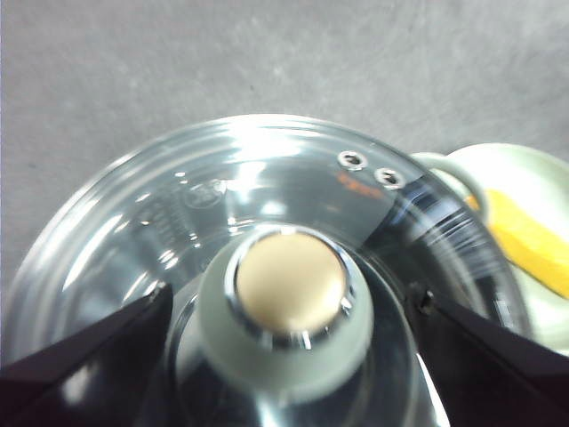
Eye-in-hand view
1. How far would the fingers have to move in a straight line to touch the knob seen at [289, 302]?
1.0 cm
